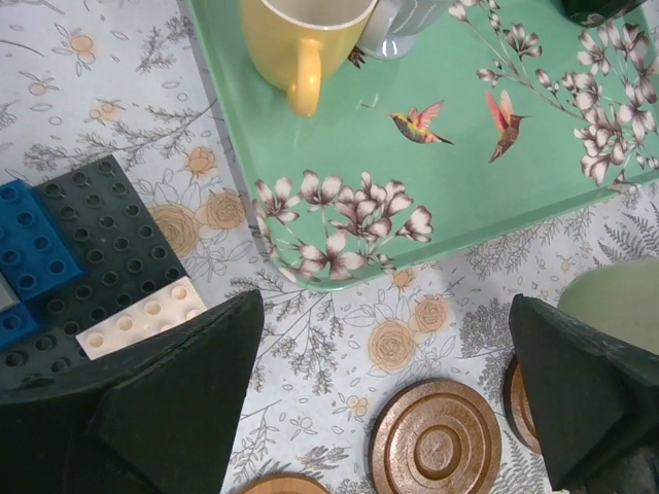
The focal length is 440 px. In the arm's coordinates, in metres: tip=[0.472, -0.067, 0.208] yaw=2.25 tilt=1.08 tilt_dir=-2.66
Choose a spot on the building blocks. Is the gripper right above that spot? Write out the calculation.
Building blocks: at (58, 257)
Where the gripper would land: (300, 319)
Error right in the image: about -0.146 m
Error up in the image: about 0.033 m
Image right, in the arm's axes = (cos(yaw), sin(yaw)) = (cos(2.25), sin(2.25)) = (-0.628, 0.778)
Image up, in the arm's axes = (-sin(yaw), cos(yaw)) = (-0.778, -0.628)
Move = error right * image right + error up * image up = -0.146 * (-0.628, 0.778) + 0.033 * (-0.778, -0.628) = (0.066, -0.134) m
Goal = tip + move = (0.472, -0.067) + (0.066, -0.134) = (0.538, -0.201) m
Length of the move = sqrt(0.066^2 + (-0.134)^2) = 0.149 m
Lined up (within 0.02 m)? 0.149 >= 0.02, so no
